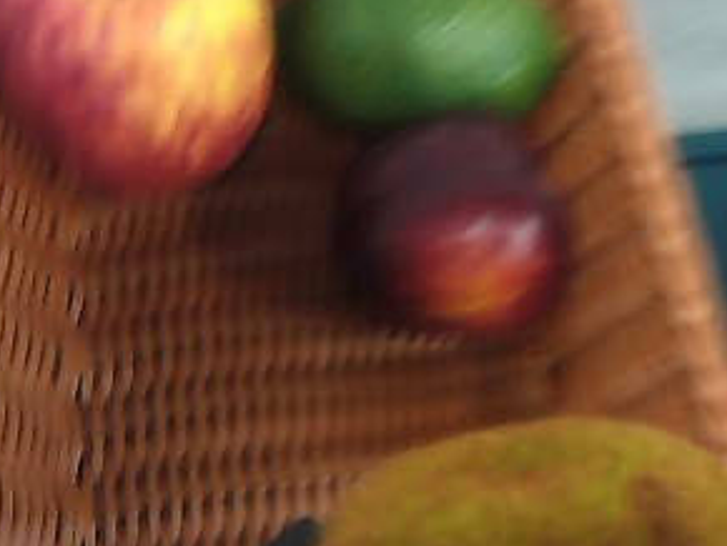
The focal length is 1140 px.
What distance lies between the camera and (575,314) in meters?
0.321

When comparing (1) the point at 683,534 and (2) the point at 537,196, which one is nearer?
(1) the point at 683,534

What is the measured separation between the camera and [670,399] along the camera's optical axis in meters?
0.286

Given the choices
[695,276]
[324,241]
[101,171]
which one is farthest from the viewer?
[324,241]

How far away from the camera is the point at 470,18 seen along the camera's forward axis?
312 millimetres

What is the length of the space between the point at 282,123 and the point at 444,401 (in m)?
0.100

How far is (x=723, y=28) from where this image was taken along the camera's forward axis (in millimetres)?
407

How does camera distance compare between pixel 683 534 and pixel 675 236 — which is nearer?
pixel 683 534

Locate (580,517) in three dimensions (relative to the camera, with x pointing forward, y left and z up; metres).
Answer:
(0.092, -0.018, -0.020)

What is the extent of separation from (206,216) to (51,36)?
0.072 meters

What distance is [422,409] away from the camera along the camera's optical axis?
0.324m

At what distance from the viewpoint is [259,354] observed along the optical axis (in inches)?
12.90

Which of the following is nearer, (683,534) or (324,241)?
(683,534)

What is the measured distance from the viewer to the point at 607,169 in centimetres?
31.2

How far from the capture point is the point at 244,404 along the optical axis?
1.053 ft

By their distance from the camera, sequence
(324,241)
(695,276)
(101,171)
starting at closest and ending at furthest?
(695,276), (101,171), (324,241)

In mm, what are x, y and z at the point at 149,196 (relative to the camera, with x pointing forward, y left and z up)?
(345, 61, 22)

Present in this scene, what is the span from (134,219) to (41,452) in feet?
0.253

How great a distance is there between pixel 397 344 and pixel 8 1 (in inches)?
5.27

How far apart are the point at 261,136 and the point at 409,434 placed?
0.103 meters

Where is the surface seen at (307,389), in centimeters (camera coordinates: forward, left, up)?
(32.4, 1.5, -3.3)

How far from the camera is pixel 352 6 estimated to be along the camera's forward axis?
12.55 inches

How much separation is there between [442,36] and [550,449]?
22.6 centimetres
